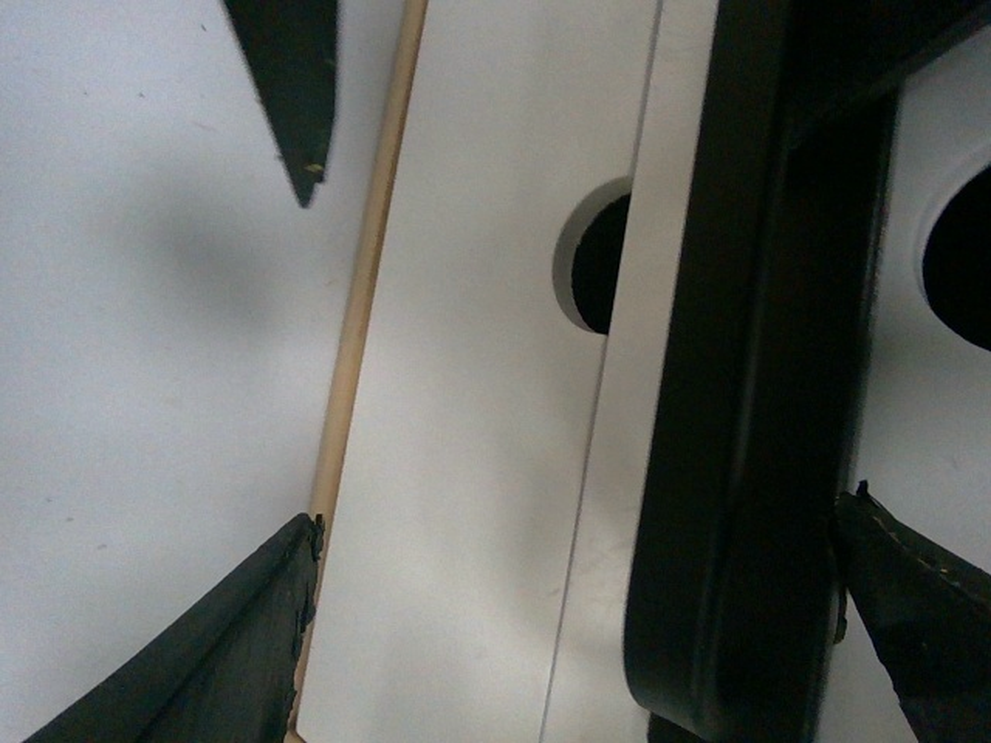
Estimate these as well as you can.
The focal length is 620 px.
the drawer at pixel (932, 109) L/R of the gripper = right
the drawer at pixel (932, 109) approach depth from the jaw tips (cm) = 4
the long black bar handle at pixel (759, 389) lateral displacement from the jaws (cm) = right 3
Hand cam up/down from the gripper axis for the drawer at pixel (932, 109) = up
the long black bar handle at pixel (759, 389) up/down from approach axis (gripper frame) (cm) = up 2
